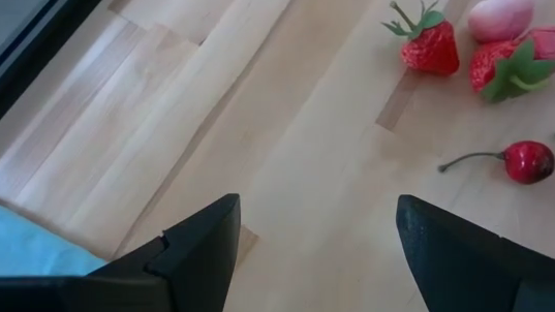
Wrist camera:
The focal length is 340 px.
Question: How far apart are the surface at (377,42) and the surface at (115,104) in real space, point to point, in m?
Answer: 0.185 metres.

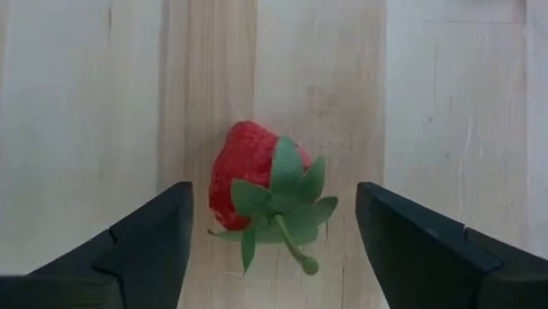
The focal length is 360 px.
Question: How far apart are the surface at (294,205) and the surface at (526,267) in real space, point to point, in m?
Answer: 0.049 metres.

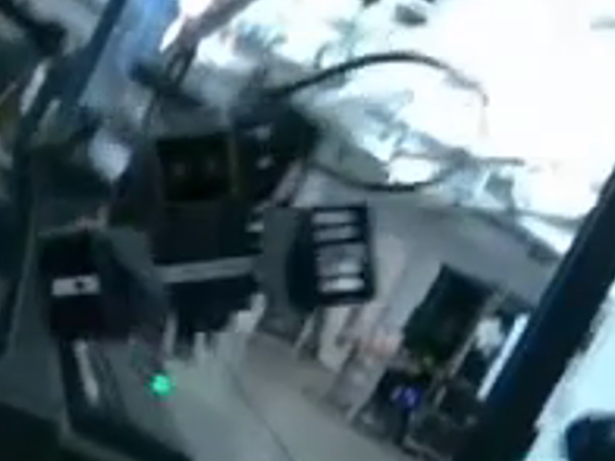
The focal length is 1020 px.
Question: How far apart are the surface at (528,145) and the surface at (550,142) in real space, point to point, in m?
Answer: 0.097 metres.

